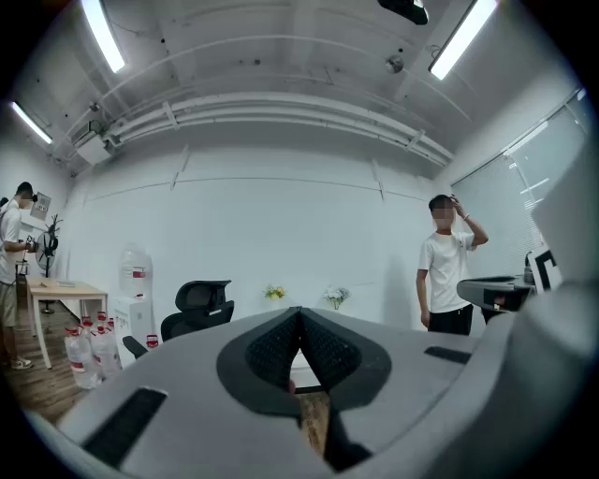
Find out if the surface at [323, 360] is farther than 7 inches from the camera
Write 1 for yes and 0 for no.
0
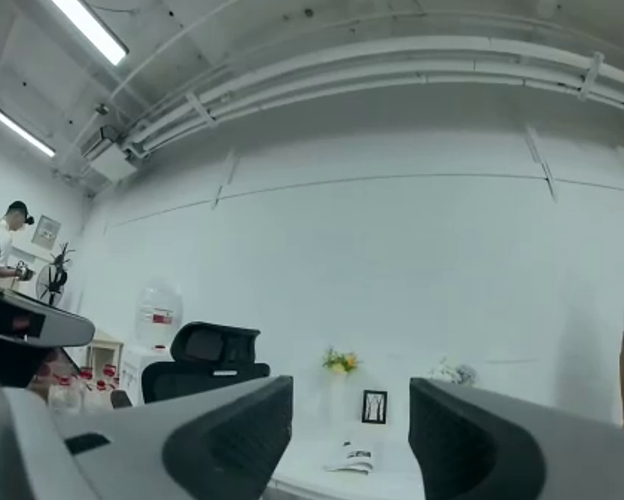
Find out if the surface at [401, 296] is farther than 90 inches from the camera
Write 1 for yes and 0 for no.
0
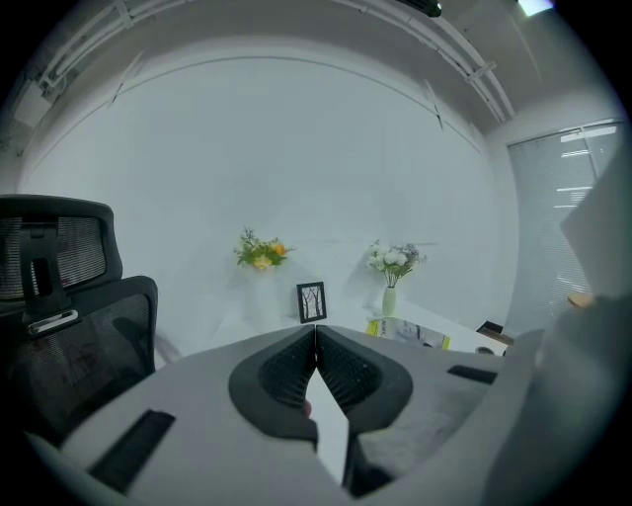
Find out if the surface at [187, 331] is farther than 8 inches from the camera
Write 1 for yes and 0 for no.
1
